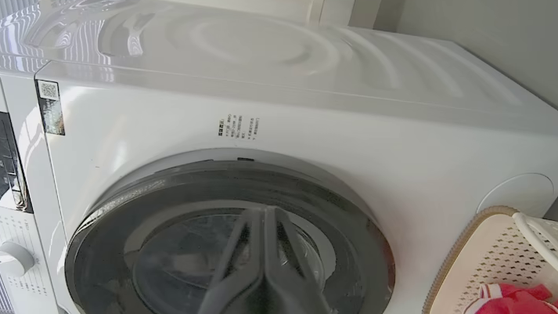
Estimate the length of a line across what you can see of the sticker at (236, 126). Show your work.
Real span ≈ 4.8 cm
Edges: (218, 125), (258, 128)
Span in pixels = sqrt((258 - 218)^2 + (128 - 125)^2) = 40 px
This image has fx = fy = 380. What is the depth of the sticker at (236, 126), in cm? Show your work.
Distance = focal length * real span / span in pixels = 380 * 4.8 / 40 = 45.6 cm
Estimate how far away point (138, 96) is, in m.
0.444
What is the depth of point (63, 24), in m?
0.588
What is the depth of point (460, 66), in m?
0.707
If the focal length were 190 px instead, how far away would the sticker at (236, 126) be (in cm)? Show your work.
Distance = focal length * real span / span in pixels = 190 * 4.8 / 40 = 22.8 cm
